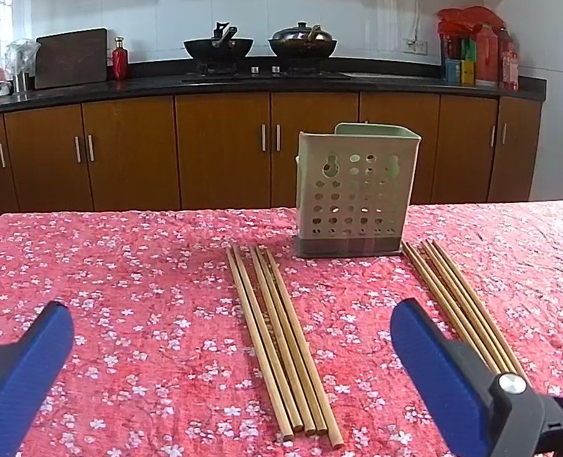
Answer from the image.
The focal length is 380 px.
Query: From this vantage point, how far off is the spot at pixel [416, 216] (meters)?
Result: About 0.550 meters.
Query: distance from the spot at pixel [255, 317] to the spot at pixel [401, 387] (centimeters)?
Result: Around 13.7 centimeters, point to point.
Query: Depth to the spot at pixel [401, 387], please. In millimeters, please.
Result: Somewhere near 255 millimeters.
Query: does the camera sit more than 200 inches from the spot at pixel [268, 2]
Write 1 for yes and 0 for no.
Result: 0
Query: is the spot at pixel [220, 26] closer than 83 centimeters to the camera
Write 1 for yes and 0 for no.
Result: 0
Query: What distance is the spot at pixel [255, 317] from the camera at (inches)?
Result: Roughly 12.8 inches from the viewpoint.
